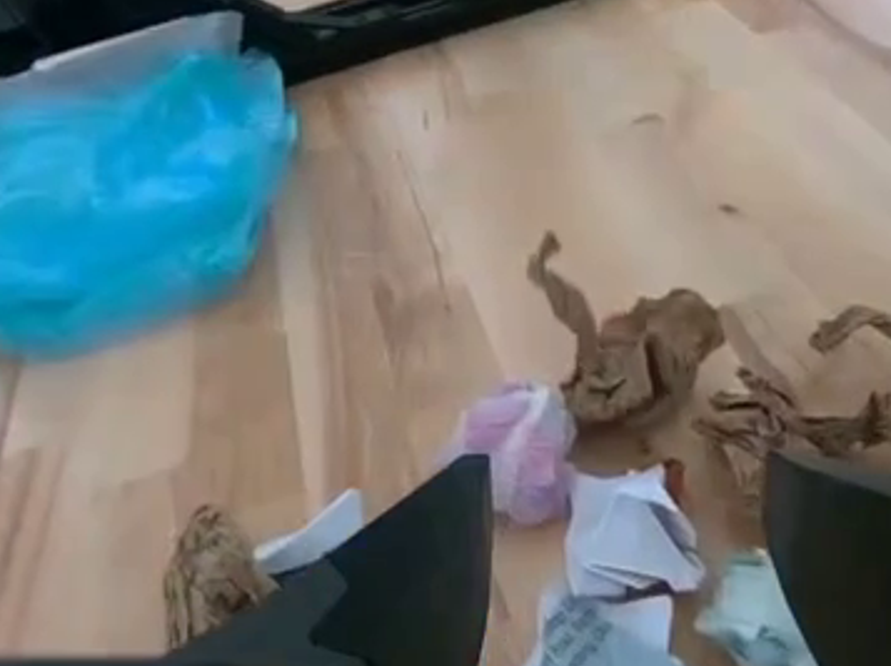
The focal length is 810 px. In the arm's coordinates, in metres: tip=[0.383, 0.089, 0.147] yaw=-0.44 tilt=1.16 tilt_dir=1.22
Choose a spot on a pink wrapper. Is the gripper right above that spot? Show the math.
Pink wrapper: pixel (515, 445)
Going straight down, the gripper lands: below the image
Gap right in the image ≈ -0.048 m
Gap up in the image ≈ 0.108 m
Image right, in the arm's axes = (cos(yaw), sin(yaw)) = (cos(-0.44), sin(-0.44)) = (0.905, -0.426)
Image up, in the arm's axes = (-sin(yaw), cos(yaw)) = (0.426, 0.905)
Move = gap right · image right + gap up · image up = -0.048 · (0.905, -0.426) + 0.108 · (0.426, 0.905) = (0.003, 0.118) m
Target = tip + move = (0.383, 0.089) + (0.003, 0.118) = (0.386, 0.207) m
Length of the move = √(0.003² + 0.118²) = 0.118 m
Lined up (within 0.02 m)? 0.118 ≥ 0.02, so no
